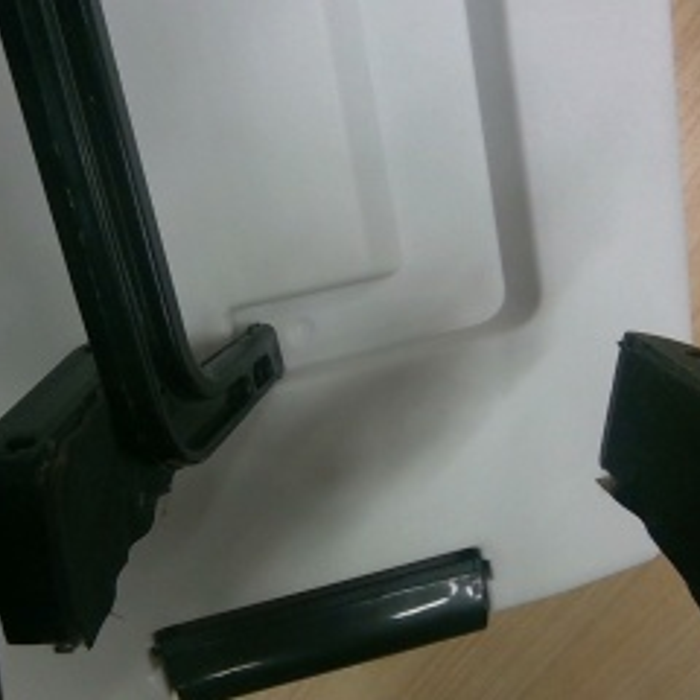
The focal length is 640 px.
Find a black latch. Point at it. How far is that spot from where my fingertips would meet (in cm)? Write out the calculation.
Where the fingertips would meet: at (380, 392), depth ≈ 11.4 cm
Black latch: at (322, 637), depth ≈ 12.7 cm
Forward = object depth - fingertip depth = 12.7 - 11.4 = 1.3 cm
Right of the fingertips ≈ -1.1 cm
Down from the fingertips ≈ 5.0 cm
Straight-line distance = √(forward² + right² + down²) = √(1.3² + (-1.1)² + 5.0²) = 5.3 cm
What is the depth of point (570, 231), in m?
0.12
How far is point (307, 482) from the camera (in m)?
0.13
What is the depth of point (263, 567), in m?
0.13
